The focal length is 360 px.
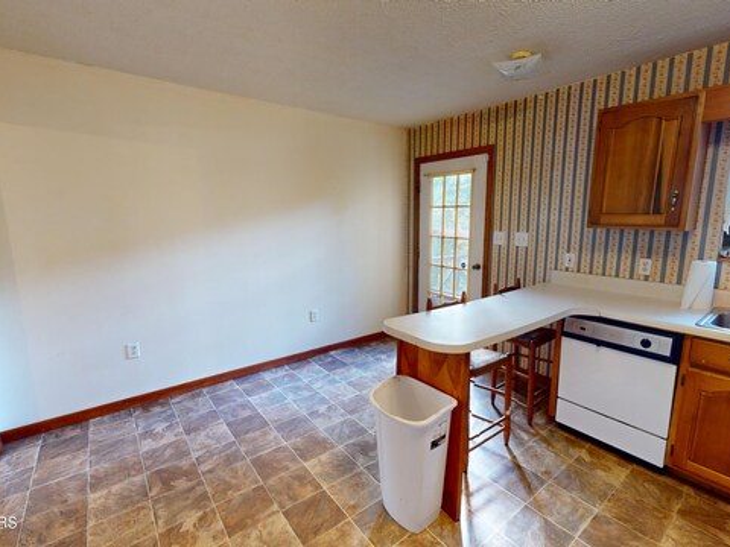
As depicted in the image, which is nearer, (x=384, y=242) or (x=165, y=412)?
(x=165, y=412)

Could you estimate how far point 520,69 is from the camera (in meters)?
1.94

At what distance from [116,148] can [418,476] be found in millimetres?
2722

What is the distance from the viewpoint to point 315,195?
11.3 feet

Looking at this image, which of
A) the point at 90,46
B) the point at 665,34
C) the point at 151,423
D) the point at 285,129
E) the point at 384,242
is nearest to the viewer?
the point at 665,34

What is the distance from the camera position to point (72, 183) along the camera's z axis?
244 centimetres

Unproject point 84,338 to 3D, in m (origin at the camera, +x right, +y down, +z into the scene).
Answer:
(-1.87, 0.43, 2.58)

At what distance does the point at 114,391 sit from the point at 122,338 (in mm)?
388

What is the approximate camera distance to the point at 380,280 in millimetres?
4066

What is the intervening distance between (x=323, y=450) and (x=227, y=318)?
4.69ft

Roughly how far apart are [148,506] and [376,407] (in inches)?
50.1

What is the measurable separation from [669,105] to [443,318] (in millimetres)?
1697

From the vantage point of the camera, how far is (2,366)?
2366 mm

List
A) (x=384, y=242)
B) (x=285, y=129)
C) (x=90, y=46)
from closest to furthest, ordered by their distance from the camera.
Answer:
1. (x=90, y=46)
2. (x=285, y=129)
3. (x=384, y=242)

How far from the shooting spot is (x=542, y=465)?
2.00 m

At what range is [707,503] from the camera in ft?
5.52

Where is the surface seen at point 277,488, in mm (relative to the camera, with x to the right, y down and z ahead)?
(-448, 1132, 1948)

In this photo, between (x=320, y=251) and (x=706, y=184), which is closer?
(x=706, y=184)

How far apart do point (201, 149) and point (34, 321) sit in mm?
1547

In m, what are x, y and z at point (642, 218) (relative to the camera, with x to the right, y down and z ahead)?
(1.64, -0.33, 2.03)

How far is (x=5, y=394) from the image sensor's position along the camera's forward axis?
7.85 ft

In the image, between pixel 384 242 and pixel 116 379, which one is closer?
pixel 116 379

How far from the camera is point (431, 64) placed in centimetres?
221
